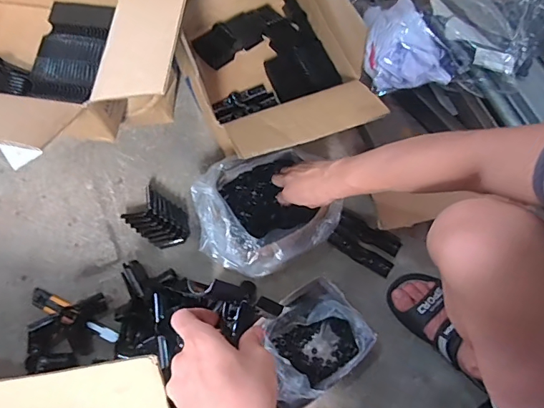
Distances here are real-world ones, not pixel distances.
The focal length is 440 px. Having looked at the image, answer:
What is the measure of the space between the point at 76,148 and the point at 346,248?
0.61 meters

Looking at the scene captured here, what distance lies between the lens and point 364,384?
0.77 m

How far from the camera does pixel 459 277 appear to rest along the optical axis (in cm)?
44.1

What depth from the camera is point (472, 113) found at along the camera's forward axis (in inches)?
35.47

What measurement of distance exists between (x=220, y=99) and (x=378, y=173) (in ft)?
1.49

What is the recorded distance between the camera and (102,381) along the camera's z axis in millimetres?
587

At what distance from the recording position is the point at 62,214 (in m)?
0.88

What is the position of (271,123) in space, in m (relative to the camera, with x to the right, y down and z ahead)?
(-0.001, -0.138, 0.747)

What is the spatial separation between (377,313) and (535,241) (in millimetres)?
430

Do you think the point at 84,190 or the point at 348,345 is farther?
the point at 84,190

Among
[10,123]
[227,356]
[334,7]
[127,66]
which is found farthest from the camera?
[334,7]

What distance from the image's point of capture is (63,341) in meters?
0.78

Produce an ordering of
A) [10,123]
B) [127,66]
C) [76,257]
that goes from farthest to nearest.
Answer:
[76,257] → [127,66] → [10,123]

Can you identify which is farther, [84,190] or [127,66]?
[84,190]

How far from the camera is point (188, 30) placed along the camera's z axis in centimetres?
97.6

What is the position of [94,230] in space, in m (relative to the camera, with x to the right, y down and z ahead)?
(-0.353, 0.052, 0.870)

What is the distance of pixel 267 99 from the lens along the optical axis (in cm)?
90.0

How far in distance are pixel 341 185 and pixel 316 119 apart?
0.15m

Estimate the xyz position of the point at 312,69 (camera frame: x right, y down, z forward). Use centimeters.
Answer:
(8.3, -27.6, 89.6)

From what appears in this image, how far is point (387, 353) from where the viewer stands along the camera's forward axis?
2.587ft

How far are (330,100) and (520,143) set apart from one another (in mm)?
370

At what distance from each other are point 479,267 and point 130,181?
0.70m

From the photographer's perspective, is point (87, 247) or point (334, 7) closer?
point (334, 7)
